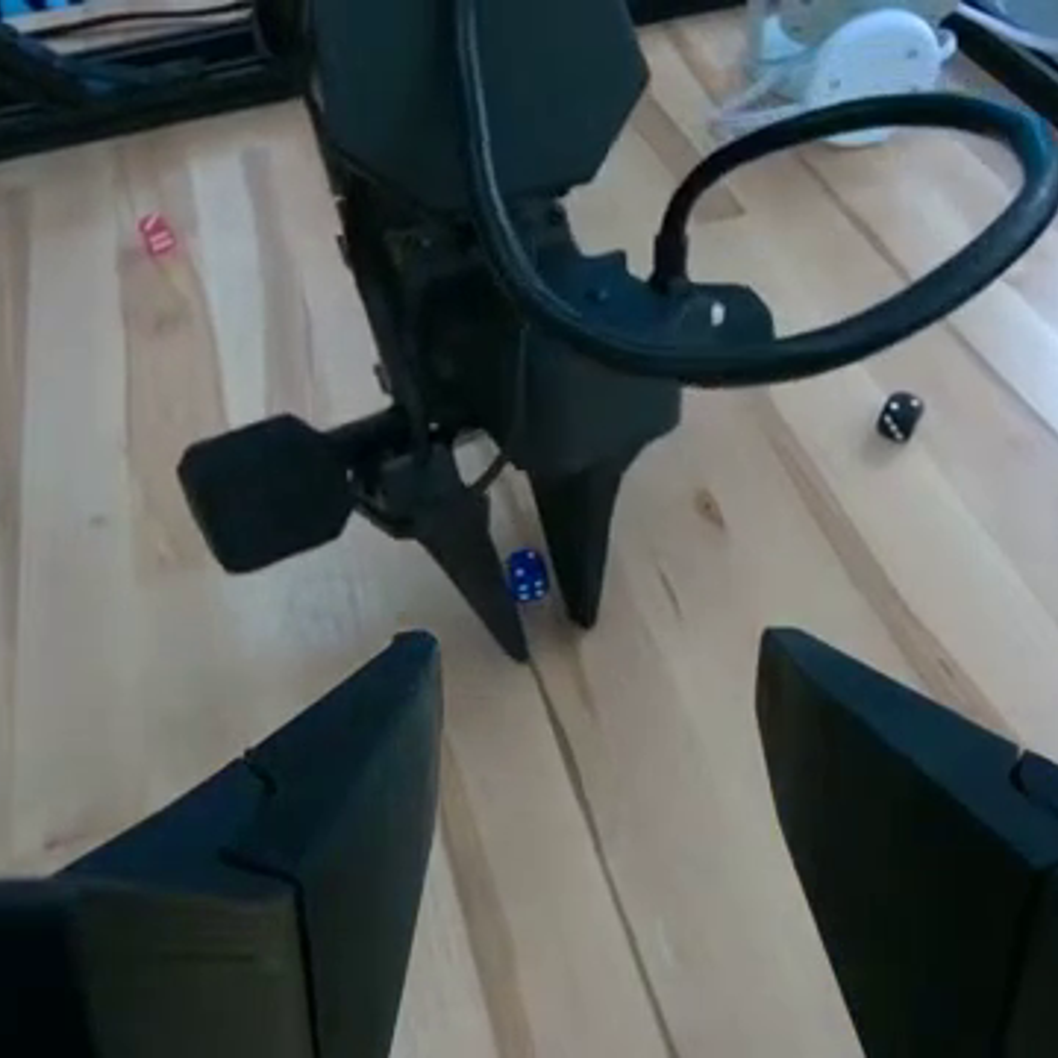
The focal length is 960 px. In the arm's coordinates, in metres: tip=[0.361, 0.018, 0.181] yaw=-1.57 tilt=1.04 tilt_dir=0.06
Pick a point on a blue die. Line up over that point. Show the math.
Blue die: pixel (530, 568)
Spot straight below the gripper: (648, 1038)
Error right in the image ≈ -0.030 m
Error up in the image ≈ 0.152 m
Image right, in the arm's axes = (cos(yaw), sin(yaw)) = (cos(-1.57), sin(-1.57)) = (0.001, -1.000)
Image up, in the arm's axes = (-sin(yaw), cos(yaw)) = (1.000, 0.001)
Move = error right × image right + error up × image up = -0.030 × (0.001, -1.000) + 0.152 × (1.000, 0.001) = (0.152, 0.030) m
Target = tip + move = (0.361, 0.018) + (0.152, 0.030) = (0.513, 0.048) m
Distance to move = √(0.152² + 0.030²) = 0.155 m
Lined up already (within 0.02 m)? 0.155 ≥ 0.02, so no
